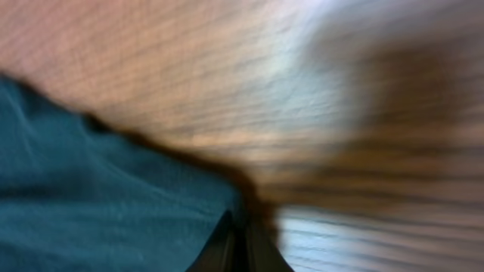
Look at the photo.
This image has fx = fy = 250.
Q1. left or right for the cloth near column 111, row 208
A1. left

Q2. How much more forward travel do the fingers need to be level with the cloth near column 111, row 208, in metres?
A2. 0.04m

